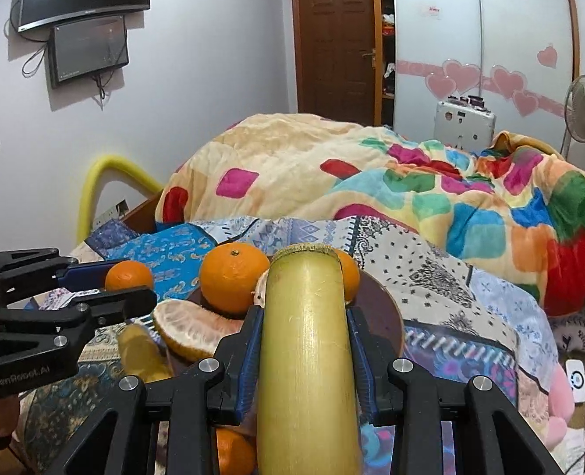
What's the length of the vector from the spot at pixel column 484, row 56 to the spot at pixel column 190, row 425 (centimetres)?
213.6 centimetres.
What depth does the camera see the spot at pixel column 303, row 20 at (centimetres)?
204.1 centimetres.
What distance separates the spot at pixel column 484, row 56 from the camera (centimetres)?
116.0 centimetres.
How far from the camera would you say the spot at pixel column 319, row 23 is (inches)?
78.7 inches.
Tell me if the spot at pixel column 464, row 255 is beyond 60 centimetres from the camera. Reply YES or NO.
NO.
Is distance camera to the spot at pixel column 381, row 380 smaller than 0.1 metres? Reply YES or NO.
YES.
